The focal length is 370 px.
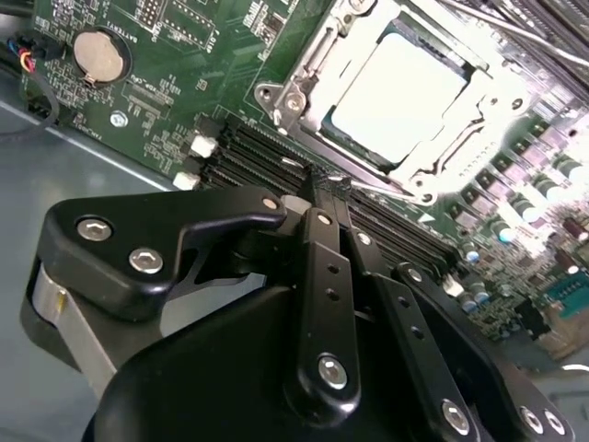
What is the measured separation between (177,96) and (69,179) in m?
0.059

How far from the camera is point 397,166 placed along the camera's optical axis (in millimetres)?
169

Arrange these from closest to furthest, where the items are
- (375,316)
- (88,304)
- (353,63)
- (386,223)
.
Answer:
(88,304) → (375,316) → (353,63) → (386,223)

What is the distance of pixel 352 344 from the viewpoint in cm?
7.1

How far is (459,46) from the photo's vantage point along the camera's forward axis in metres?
0.143

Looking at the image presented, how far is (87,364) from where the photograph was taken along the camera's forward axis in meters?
0.068

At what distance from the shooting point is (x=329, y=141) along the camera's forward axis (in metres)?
0.164

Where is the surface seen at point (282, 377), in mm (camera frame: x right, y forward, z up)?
(-2, 65, -28)

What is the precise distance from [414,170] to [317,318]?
0.116 meters

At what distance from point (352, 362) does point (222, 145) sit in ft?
0.402

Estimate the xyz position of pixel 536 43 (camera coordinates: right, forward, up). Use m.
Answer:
(0.096, 0.143, 0.069)

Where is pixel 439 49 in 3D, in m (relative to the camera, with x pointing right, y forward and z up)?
(0.058, 0.143, 0.067)

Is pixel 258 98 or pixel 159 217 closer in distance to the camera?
pixel 159 217

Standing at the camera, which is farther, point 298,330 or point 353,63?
point 353,63

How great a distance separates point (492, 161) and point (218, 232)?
0.458 ft

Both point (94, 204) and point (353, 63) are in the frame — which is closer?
point (94, 204)

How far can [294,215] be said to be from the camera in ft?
0.407

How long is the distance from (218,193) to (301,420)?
2.54 inches

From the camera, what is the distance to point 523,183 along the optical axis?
0.176 metres

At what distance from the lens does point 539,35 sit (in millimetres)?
141

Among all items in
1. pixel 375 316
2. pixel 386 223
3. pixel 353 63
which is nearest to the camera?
pixel 375 316

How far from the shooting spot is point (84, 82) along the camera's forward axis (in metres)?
0.154

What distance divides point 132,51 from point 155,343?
0.135m
